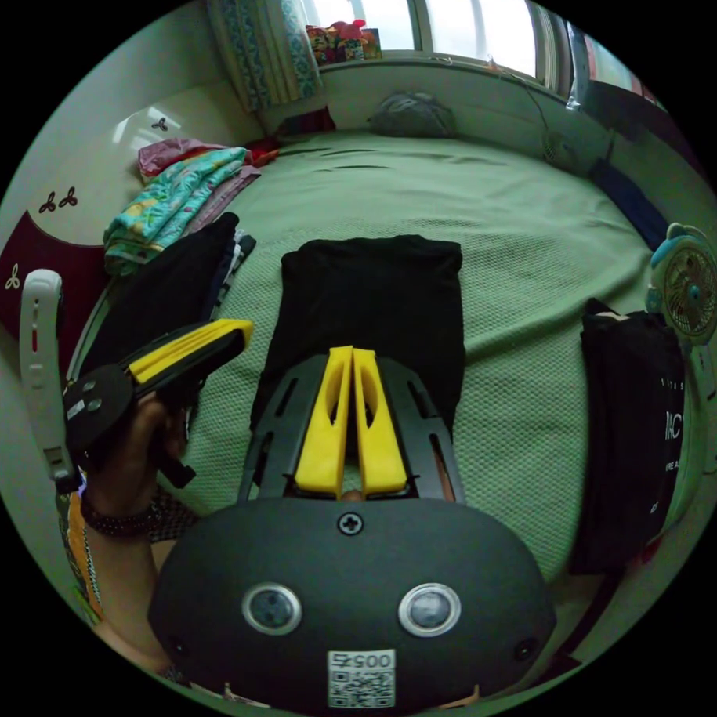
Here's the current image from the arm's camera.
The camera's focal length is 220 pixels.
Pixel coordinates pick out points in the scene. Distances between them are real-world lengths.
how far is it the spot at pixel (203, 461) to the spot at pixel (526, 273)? about 27.1 in
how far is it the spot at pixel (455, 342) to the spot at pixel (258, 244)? about 19.0 in
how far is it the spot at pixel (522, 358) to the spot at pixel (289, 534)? about 13.9 in
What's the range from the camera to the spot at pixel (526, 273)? about 13.4 in
